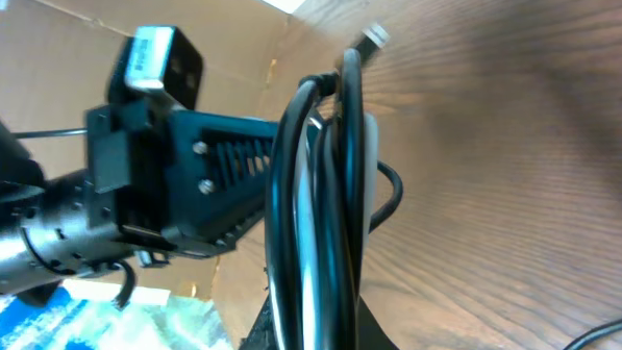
In this photo, does pixel <442, 53> lie less than 17 cm from the point the shot was taken from? -> No
Which one's further back, pixel <483, 110> or pixel <155, 340>? -> Pixel <155, 340>
Out of pixel <155, 281> and pixel <49, 245>, which is closer in? -> Pixel <49, 245>
Which one is deeper in the image, pixel <458, 71> or pixel <502, 283>? -> Pixel <458, 71>
Pixel <483, 110> to pixel <502, 283>, how far? -> Roughly 14.0 cm
How far apart, point to point, are pixel <155, 340> and pixel <155, 281>? -> Roughly 15.7 cm
